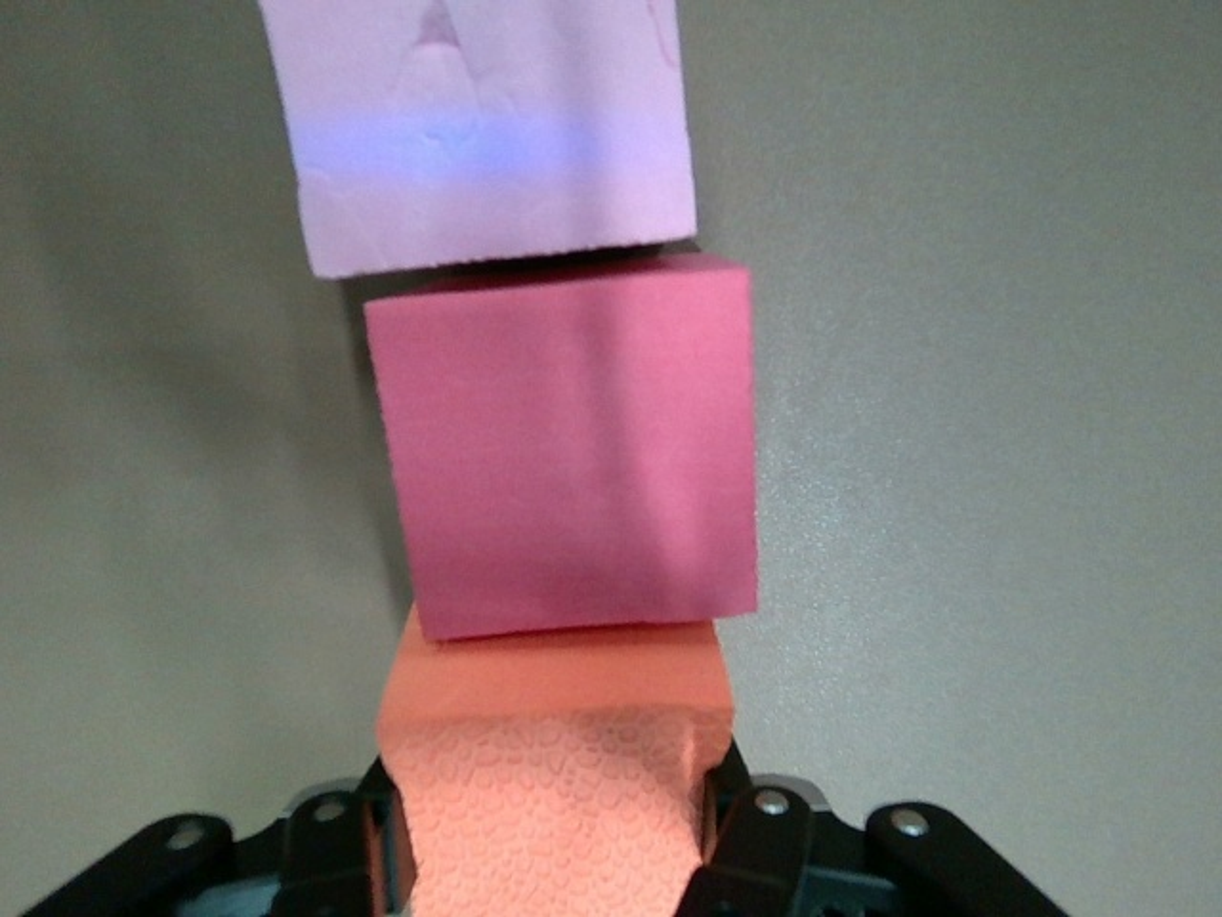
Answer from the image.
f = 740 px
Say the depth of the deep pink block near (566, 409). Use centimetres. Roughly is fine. About 12 centimetres from the camera.
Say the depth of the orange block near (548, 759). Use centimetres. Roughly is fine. About 12 centimetres from the camera.
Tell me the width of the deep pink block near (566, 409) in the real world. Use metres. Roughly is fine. Probably around 0.06 metres.
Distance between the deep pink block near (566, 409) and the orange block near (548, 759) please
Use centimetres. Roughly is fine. Roughly 6 centimetres.
